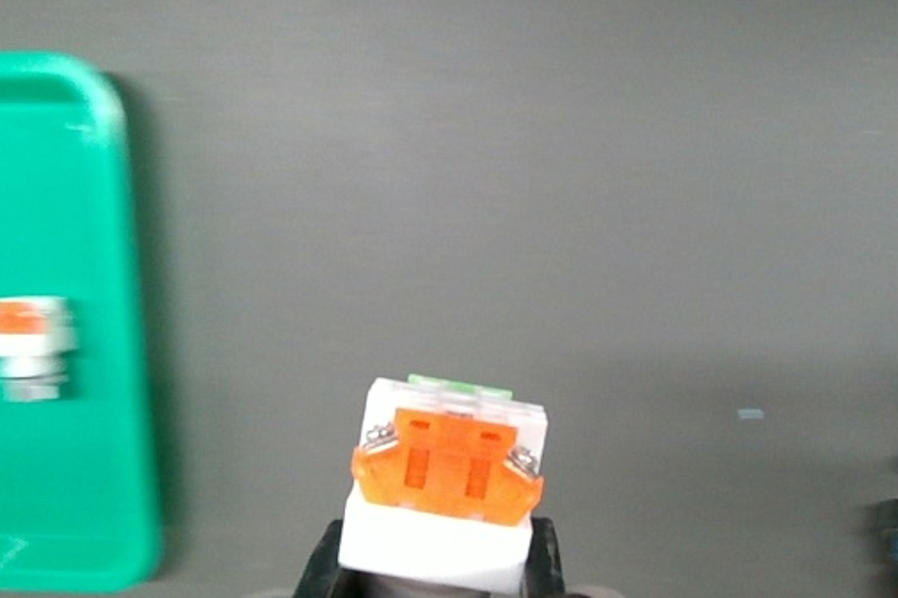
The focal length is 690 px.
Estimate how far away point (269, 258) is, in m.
0.424
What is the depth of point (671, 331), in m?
0.415
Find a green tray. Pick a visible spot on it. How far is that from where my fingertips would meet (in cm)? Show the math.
Where the fingertips would meet: pixel (442, 588), depth ≈ 16.4 cm
Green tray: pixel (31, 493), depth ≈ 46.2 cm
Ahead = object depth - fingertip depth = 46.2 - 16.4 = 29.8 cm
Right of the fingertips ≈ -29.7 cm
Down from the fingertips ≈ 5.0 cm
Total distance = √(ahead² + right² + down²) = √(29.8² + (-29.7)² + 5.0²) = 42.4 cm
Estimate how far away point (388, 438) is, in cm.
13.6
